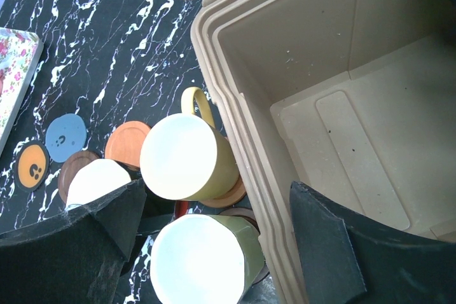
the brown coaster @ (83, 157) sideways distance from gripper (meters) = left by 0.22
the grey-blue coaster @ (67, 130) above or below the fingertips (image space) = above
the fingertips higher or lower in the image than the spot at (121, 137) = lower
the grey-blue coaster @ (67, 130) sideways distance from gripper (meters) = left by 0.26
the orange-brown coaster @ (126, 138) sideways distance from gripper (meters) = left by 0.14
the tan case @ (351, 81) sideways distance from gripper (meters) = right by 0.15
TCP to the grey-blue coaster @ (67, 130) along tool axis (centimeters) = 25
